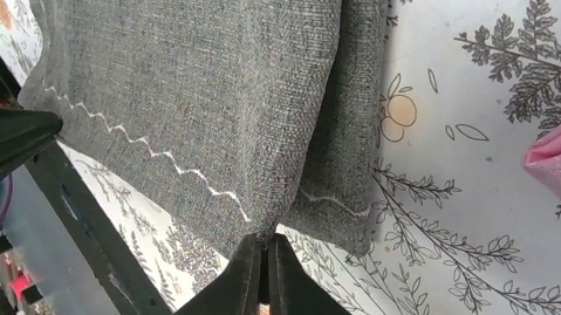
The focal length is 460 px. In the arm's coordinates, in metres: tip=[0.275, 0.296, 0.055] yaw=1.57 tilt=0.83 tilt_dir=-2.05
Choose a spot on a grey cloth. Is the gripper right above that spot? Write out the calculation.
Grey cloth: pixel (196, 68)
Where the gripper would land: (326, 208)
Gap right in the picture ≈ -0.068 m
Gap up in the picture ≈ 0.039 m
Picture right, in the arm's axes = (cos(yaw), sin(yaw)) = (cos(1.57), sin(1.57)) = (0.001, 1.000)
Picture up, in the arm's axes = (-sin(yaw), cos(yaw)) = (-1.000, 0.001)
Move = gap right × picture right + gap up × picture up = -0.068 × (0.001, 1.000) + 0.039 × (-1.000, 0.001) = (-0.039, -0.068) m
New position = tip + move = (0.275, 0.296) + (-0.039, -0.068) = (0.236, 0.228) m
Distance to move = √((-0.039)² + (-0.068)²) = 0.078 m
Lined up (within 0.02 m)? 0.078 ≥ 0.02, so no
